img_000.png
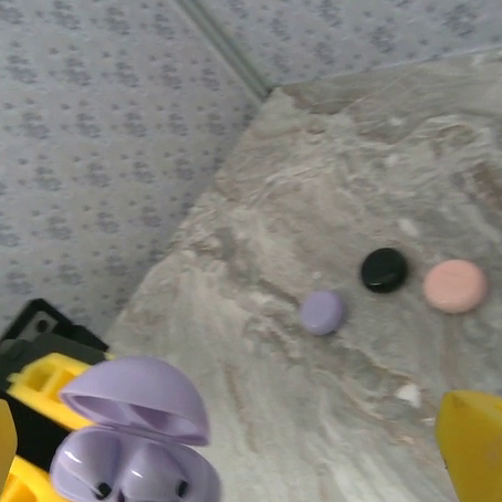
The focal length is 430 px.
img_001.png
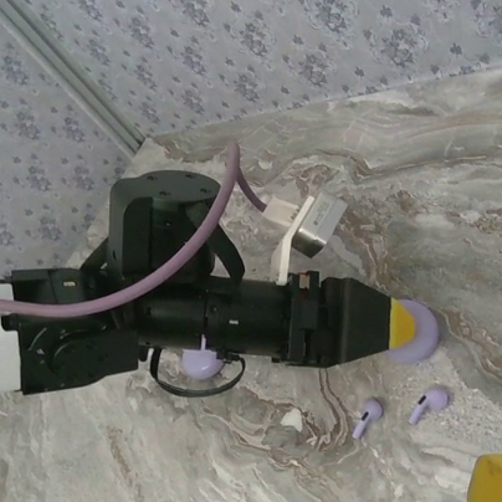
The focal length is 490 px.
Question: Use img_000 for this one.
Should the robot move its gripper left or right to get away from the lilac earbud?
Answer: right

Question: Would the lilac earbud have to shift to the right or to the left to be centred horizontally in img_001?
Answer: left

